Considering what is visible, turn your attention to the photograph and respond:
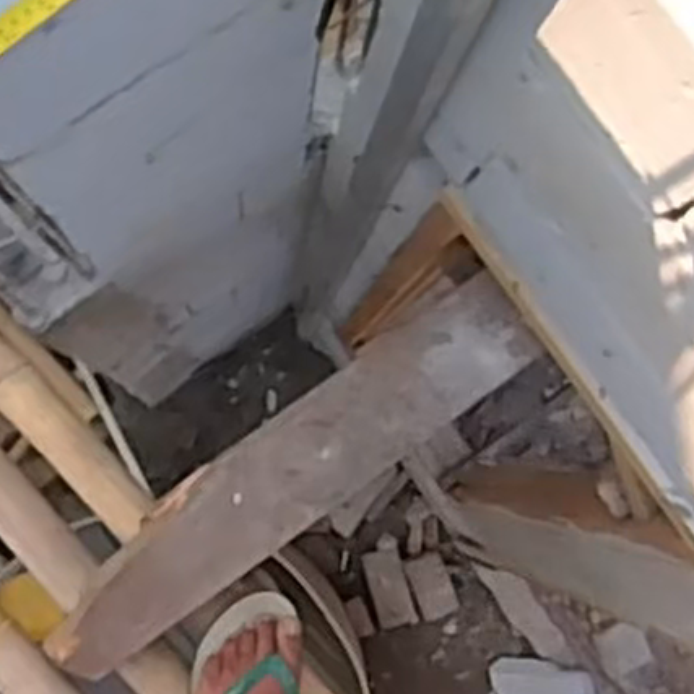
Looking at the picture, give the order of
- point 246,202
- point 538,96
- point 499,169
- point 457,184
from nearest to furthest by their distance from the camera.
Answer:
1. point 538,96
2. point 499,169
3. point 457,184
4. point 246,202

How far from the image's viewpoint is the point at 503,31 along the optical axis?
861mm

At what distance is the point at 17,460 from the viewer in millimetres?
1410

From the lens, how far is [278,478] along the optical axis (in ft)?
4.358

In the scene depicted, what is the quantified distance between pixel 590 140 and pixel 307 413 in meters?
0.588

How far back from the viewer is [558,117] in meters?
0.882

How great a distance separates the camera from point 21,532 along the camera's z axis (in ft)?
4.567

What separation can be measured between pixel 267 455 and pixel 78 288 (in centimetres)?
37.9

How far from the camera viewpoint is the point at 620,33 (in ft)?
2.364

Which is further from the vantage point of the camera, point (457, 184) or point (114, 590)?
point (114, 590)

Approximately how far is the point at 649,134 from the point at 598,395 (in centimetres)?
48.8

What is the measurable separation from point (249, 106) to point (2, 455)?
0.526 meters

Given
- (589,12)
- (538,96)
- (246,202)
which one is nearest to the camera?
(589,12)

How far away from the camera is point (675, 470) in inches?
45.82

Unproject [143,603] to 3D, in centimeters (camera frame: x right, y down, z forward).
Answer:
(-22.5, 28.4, 132.7)

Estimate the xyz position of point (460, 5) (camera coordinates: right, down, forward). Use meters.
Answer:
(0.079, -0.237, 0.809)

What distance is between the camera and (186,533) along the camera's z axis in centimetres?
132.4

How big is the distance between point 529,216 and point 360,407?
0.360 meters

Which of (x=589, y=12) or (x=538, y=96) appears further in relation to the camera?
(x=538, y=96)

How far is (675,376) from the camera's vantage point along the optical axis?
0.997 m

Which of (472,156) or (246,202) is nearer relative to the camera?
(472,156)

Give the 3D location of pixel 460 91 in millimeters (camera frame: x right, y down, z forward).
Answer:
(100, -224, 1026)

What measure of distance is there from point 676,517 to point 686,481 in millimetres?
87
